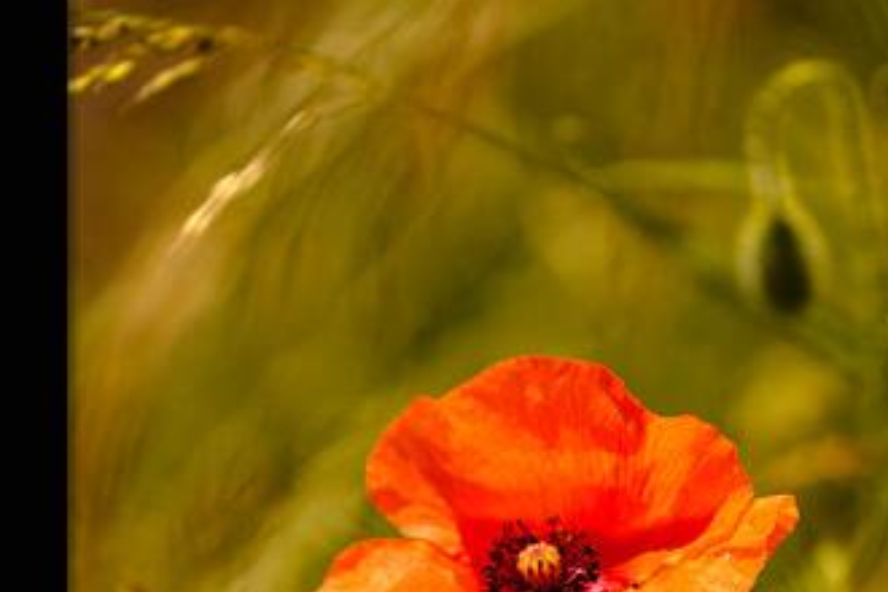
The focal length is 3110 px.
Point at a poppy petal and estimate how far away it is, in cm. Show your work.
Pixel: (550, 461)
Opposite edges: (372, 456), (744, 472)
Span in the image = √((744 − 372)² + (472 − 456)²) = 372 px
Real span ≈ 5.1 cm
Distance from the camera = focal length × real span / span in the image = 3110 × 5.1 / 372 = 42.6 cm
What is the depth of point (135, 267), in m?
0.434
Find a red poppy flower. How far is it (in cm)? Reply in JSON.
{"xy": [528, 566], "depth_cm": 42.8}
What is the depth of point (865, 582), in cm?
43.3
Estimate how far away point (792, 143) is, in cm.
43.2
